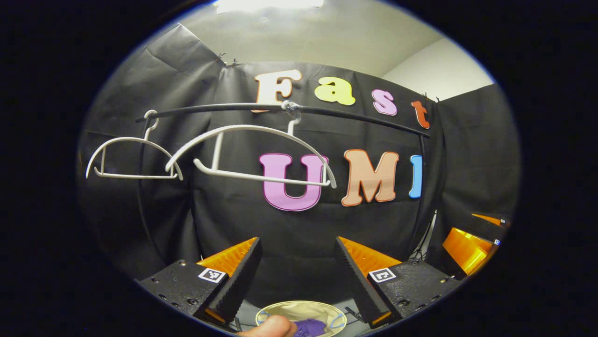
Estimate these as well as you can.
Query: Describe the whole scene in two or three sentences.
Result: A fisheye view shows a two-jawed gripper with orange and black fingers facing a backdrop of black fabric. White hangers hang from a dark bar, and colourful letters decorate the backdrop. Near the bottom there is a light-rimmed round container with something purple inside, and part of a person's hand.
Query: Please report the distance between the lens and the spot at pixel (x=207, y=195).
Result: Roughly 59.7 cm
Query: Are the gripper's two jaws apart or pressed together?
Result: The gripper's two jaws are apart.
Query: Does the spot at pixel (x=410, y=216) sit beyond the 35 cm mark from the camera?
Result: Yep
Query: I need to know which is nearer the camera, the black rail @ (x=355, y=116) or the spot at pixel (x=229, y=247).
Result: The black rail @ (x=355, y=116)
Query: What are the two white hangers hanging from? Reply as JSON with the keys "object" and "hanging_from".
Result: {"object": "two white hangers", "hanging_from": "black rail"}
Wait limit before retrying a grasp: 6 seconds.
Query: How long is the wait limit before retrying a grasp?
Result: 6 seconds
